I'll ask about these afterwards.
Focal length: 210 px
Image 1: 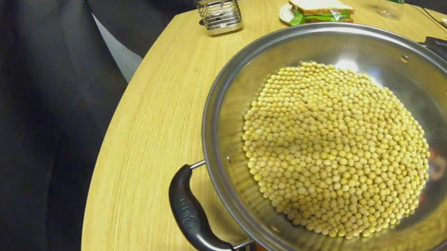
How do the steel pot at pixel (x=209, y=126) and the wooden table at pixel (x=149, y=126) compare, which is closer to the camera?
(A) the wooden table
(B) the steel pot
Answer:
B
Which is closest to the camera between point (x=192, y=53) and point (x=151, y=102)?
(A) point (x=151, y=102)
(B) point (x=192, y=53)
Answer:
A
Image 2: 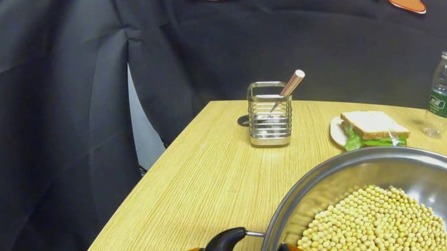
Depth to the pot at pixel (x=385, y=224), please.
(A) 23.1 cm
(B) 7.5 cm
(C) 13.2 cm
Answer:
C
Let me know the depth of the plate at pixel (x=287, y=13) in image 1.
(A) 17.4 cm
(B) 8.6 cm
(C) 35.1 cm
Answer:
C
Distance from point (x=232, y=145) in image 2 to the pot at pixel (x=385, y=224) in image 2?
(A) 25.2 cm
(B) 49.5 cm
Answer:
A
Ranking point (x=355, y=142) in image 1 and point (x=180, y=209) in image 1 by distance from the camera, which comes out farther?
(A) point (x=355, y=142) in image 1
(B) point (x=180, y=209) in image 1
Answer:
A
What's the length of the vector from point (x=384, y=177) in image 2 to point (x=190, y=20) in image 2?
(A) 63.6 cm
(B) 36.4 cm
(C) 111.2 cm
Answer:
A
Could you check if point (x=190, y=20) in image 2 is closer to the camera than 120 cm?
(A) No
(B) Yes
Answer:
B
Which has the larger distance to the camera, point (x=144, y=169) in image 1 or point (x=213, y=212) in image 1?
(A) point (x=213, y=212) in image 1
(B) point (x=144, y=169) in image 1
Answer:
B
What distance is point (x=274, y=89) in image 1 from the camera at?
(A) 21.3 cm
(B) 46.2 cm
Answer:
A
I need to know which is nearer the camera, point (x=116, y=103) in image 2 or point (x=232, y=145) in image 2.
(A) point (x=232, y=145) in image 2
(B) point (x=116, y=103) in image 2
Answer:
A
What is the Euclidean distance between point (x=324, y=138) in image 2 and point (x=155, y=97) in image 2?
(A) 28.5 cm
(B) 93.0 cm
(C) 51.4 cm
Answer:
C
